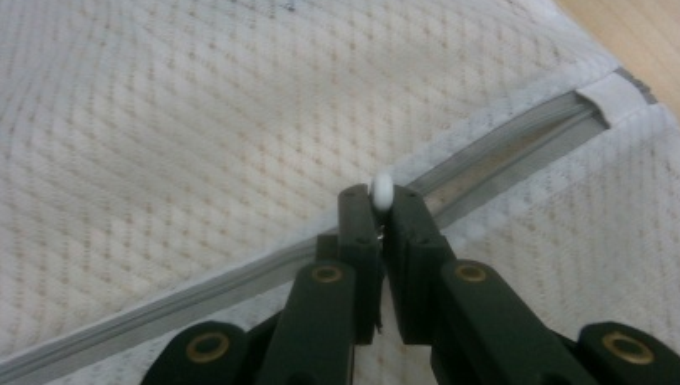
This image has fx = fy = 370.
<question>Say how far pixel (267, 158) is from pixel (675, 168). Use millimetres.</question>
<answer>150</answer>
<question>Say how far pixel (73, 330) is from pixel (94, 236). Use millimetres.</question>
<answer>35</answer>
<question>Say how far pixel (109, 296) is from pixel (162, 288). Use millimetres.</question>
<answer>22</answer>
<question>pixel (109, 296) further than 230 millimeters from cam</question>
<answer>Nope</answer>
<question>How far is pixel (73, 330) from me, looking through this camera (millimetres)?</question>
<answer>112</answer>
<question>What's the z-distance of pixel (162, 288) from the camera (millimetres)?</question>
<answer>119</answer>
<question>Check whether the distance from the camera to pixel (94, 236) is below 200 millimeters.</question>
<answer>Yep</answer>
